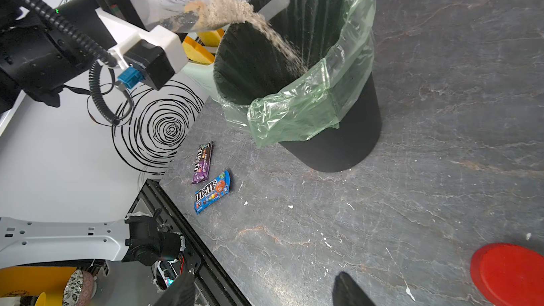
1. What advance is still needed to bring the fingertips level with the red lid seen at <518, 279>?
10.1 centimeters
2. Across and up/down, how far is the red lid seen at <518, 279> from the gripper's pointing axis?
right 27.6 centimeters; down 13.3 centimeters
